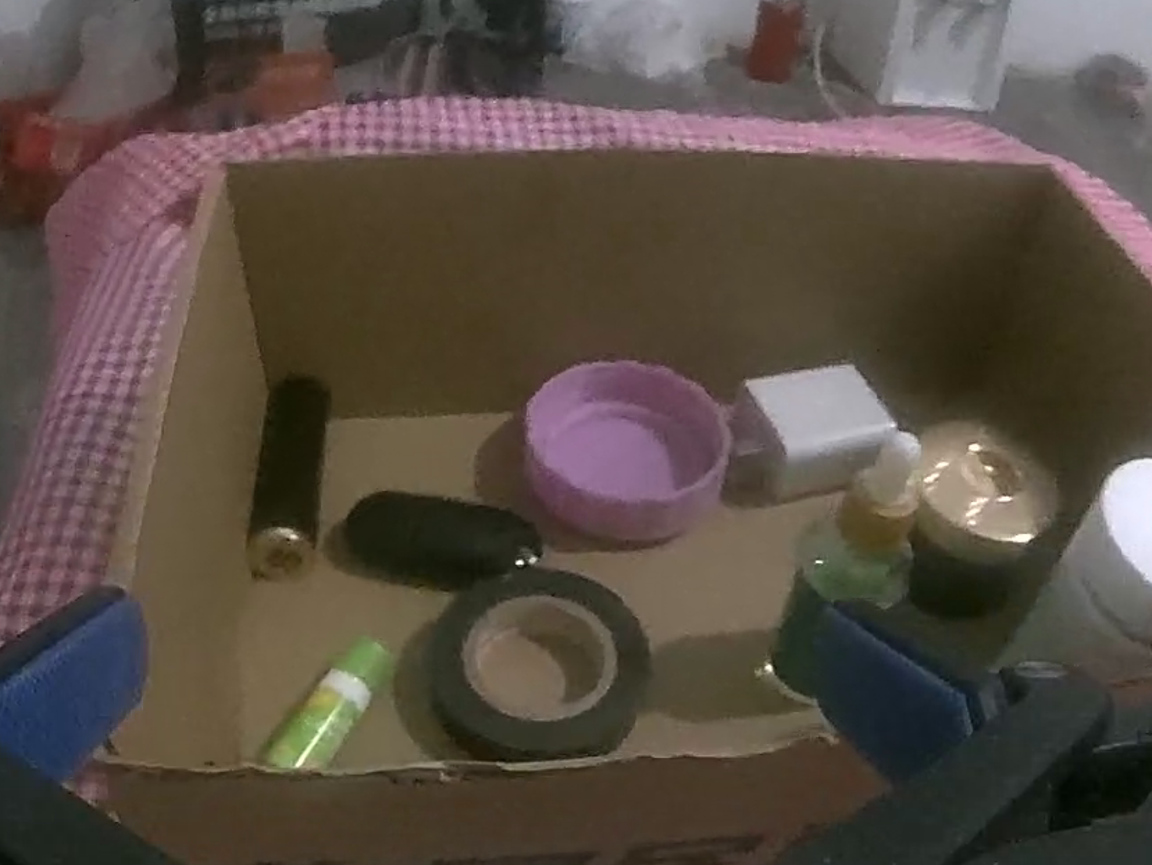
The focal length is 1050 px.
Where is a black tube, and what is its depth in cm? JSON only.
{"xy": [288, 472], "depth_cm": 34.2}
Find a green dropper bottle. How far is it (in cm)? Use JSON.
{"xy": [860, 540], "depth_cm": 25.3}
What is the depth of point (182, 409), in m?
0.247
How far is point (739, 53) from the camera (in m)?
1.791
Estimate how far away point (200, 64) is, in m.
1.116
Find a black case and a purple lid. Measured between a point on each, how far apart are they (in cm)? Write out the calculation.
Black case: pixel (435, 540), depth ≈ 32.6 cm
Purple lid: pixel (623, 449), depth ≈ 36.3 cm
Difference in the image plane ≈ 6.9 cm
Depth difference = 36.3 − 32.6 = 3.7 cm
Straight-line distance = √(difference in the image plane² + depth difference²) = √(6.9² + 3.7²) = 7.8 cm
